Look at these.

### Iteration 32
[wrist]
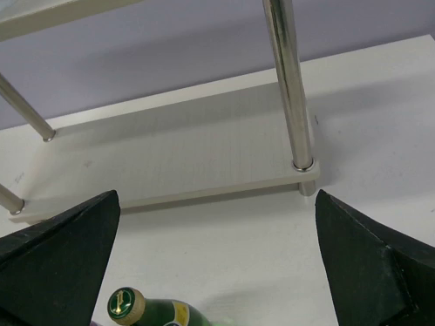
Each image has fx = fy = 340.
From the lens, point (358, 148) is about 20.6 inches away.
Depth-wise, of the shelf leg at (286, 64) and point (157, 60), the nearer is the shelf leg at (286, 64).
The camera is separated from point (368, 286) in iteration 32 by 3.6 inches.

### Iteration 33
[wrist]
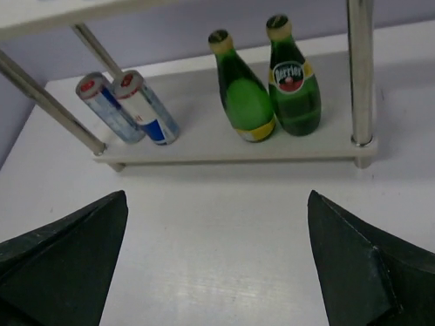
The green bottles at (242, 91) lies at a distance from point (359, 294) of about 15.2 inches.
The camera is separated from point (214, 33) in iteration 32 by 25.2 inches.
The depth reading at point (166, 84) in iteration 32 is 29.0 inches.
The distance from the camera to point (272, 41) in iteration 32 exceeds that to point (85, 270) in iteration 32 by 7.8 inches.
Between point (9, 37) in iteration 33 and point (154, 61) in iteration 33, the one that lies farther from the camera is point (154, 61) in iteration 33.
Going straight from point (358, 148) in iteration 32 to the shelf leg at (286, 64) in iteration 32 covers 10.2 inches.
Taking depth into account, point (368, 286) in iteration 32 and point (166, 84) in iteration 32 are 27.3 inches apart.
